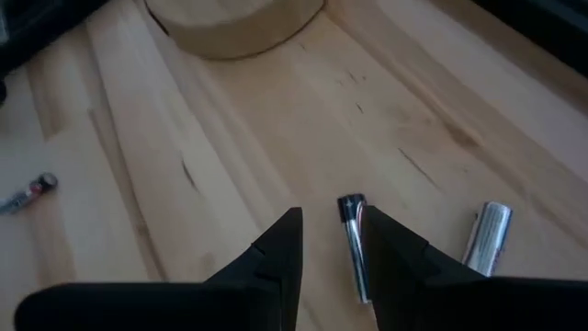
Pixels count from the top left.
Checking the point at (543, 16) against the point at (20, 258), the farther from the camera turns out to be the point at (20, 258).
The estimated depth of the point at (515, 195) from the camera is 13.9 centimeters.
The distance between the lens and the point at (571, 14) is 14.6 centimeters.
The estimated depth of the point at (62, 227) from the camera is 19.9 centimeters.
The vector from the point at (320, 309) to the point at (20, 258) has a length of 20.3 centimeters.
The camera sees the point at (320, 309) at a depth of 14.4 centimeters.
The depth at the point at (551, 62) is 15.6 centimeters.
